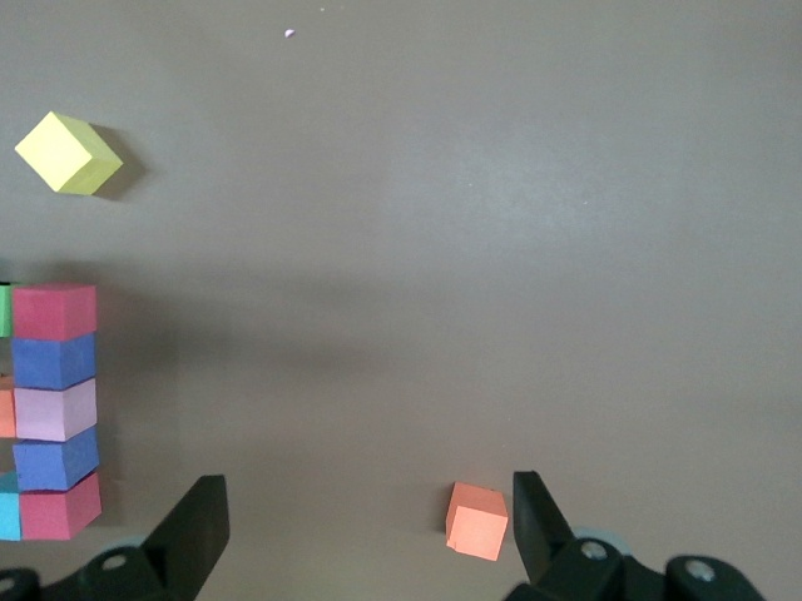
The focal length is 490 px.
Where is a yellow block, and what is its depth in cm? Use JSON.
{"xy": [65, 150], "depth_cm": 52.2}
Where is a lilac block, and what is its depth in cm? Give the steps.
Location: (48, 413)
Opposite edges: (54, 391), (57, 440)
Apparent span = √((57 − 54)² + (440 − 391)²) = 49 px
Actual span ≈ 6.0 cm
Depth = focal length × actual span ÷ apparent span = 490 × 6.0 ÷ 49 = 60.0 cm
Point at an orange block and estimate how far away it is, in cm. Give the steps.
Location: (478, 518)
Opposite edges: (468, 553), (484, 489)
Apparent span = √((484 − 468)² + (553 − 489)²) = 66 px
Actual span ≈ 7.7 cm
Depth = focal length × actual span ÷ apparent span = 490 × 7.7 ÷ 66 = 57.2 cm
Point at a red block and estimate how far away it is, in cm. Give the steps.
Location: (52, 312)
Opposite edges: (54, 283), (54, 339)
Apparent span = 339 − 283 = 56 px
Actual span ≈ 6.5 cm
Depth = focal length × actual span ÷ apparent span = 490 × 6.5 ÷ 56 = 56.9 cm
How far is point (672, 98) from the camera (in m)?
0.544
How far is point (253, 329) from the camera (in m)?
0.606
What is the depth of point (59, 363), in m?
0.559
